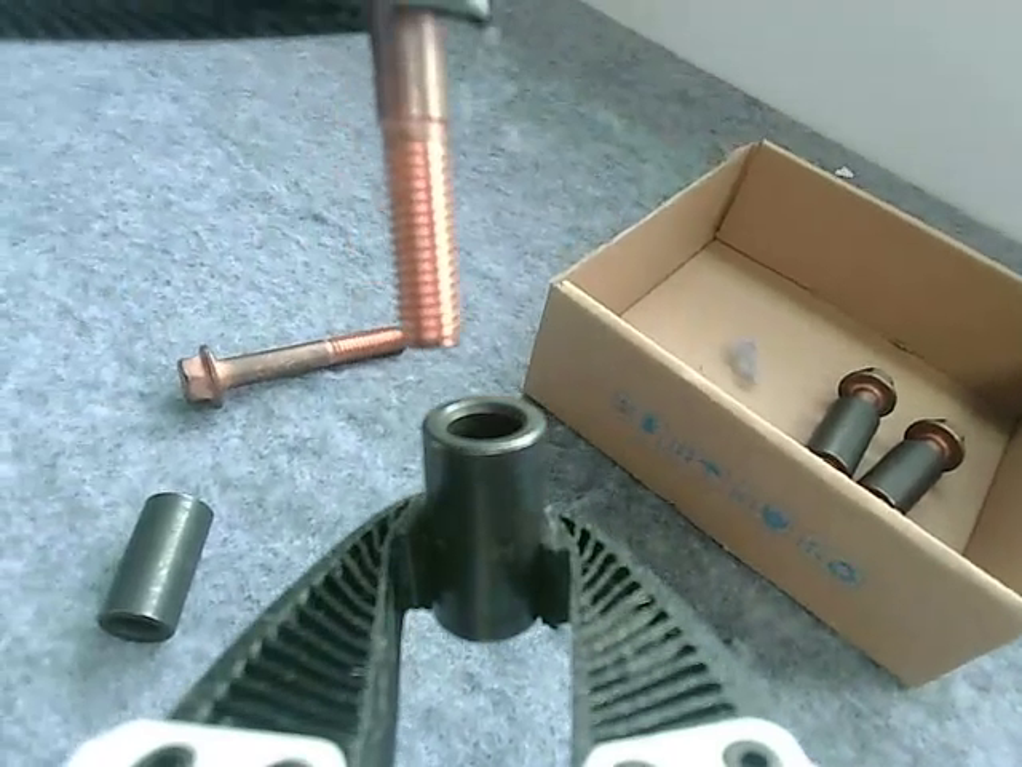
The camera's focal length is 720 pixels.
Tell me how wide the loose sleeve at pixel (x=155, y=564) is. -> 0.018 meters.
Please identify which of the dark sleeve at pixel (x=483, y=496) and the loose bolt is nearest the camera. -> The dark sleeve.
